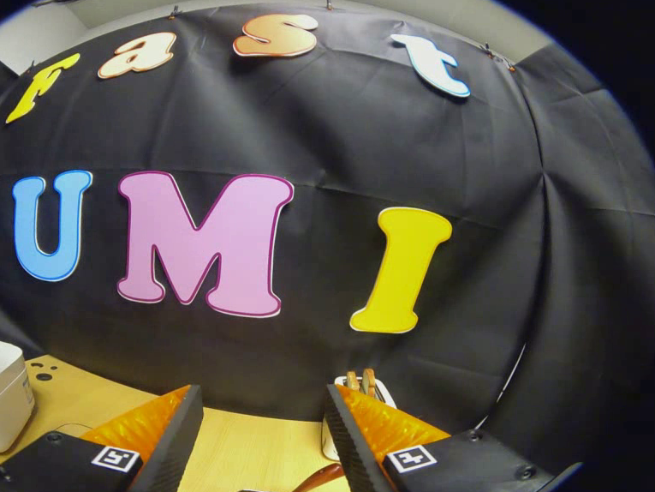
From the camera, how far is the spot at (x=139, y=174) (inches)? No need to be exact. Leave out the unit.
17
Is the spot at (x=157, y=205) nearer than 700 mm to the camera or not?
yes
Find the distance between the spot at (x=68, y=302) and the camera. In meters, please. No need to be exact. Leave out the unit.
0.43
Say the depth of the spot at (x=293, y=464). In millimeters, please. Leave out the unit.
379
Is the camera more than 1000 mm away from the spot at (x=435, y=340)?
no
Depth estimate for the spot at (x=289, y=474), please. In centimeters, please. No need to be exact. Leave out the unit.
34
